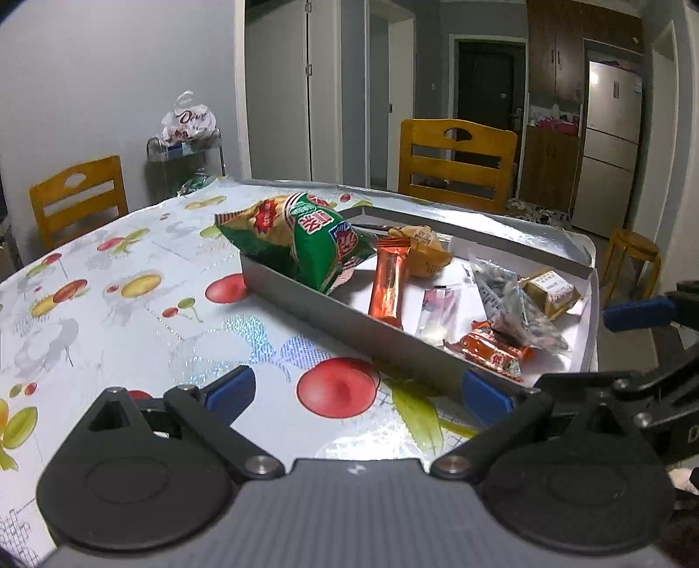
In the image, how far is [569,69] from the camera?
6.965 ft

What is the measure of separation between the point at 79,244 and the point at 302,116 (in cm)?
225.1

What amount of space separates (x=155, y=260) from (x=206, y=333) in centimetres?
20.9

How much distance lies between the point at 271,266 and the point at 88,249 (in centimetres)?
42.9

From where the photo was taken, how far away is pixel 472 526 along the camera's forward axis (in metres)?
0.041

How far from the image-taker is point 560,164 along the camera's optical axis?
262.4 centimetres

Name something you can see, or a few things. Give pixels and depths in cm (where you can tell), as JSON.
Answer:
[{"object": "worktop", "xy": [131, 306], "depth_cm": 28.8}, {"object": "small pink-and-clear sachet", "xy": [437, 315]}]

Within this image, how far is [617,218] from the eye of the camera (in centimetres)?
228.3

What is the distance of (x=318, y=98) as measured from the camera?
2.167 m

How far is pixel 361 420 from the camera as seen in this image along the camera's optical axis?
184 mm

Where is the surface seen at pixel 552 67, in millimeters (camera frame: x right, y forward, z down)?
(2028, 2247, -2296)

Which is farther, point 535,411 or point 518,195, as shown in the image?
point 518,195

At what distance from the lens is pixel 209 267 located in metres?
0.357

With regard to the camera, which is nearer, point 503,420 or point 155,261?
point 503,420

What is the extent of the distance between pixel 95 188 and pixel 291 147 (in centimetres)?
177.4

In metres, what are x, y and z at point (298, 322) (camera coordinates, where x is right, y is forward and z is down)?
(-0.046, 0.266, 0.025)

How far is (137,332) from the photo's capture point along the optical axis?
251 mm

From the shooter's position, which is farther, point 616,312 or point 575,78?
point 575,78
